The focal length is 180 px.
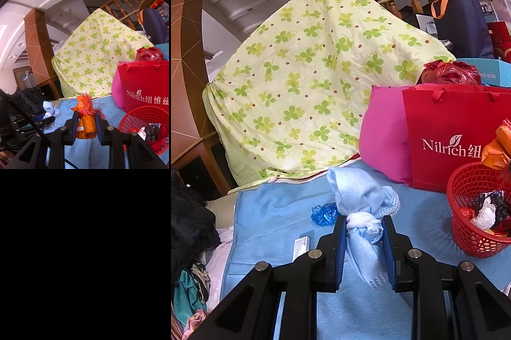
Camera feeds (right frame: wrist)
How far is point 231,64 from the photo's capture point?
858 mm

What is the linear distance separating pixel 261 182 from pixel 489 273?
977mm

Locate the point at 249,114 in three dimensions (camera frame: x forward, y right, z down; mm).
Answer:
(967, -591, -353)

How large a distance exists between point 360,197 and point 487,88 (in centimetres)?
50.5

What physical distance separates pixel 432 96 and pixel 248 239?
2.555ft

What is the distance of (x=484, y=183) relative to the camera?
34.9cm

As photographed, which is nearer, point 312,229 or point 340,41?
point 312,229

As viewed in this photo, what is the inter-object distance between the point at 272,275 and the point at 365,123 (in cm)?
74.3

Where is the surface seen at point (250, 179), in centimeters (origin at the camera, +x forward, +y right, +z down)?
(109.7, -62.7, 5.7)

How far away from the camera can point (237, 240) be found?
0.60 metres

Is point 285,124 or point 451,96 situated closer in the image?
point 451,96

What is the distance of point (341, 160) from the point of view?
0.99 metres

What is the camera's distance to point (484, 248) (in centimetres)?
23.0

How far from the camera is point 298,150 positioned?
3.290 feet

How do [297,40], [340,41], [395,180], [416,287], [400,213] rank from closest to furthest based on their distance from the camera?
1. [416,287]
2. [400,213]
3. [395,180]
4. [340,41]
5. [297,40]

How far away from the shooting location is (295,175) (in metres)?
0.92

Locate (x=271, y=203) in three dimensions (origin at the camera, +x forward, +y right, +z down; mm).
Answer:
(730, -316, 147)

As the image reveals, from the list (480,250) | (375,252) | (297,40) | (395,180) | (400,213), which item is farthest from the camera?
(297,40)

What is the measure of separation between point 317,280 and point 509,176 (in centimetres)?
14.7

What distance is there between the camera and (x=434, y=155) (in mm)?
437

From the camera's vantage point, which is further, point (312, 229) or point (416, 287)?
point (312, 229)

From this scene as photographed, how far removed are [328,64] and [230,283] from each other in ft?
3.96

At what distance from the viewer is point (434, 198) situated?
1.588 ft
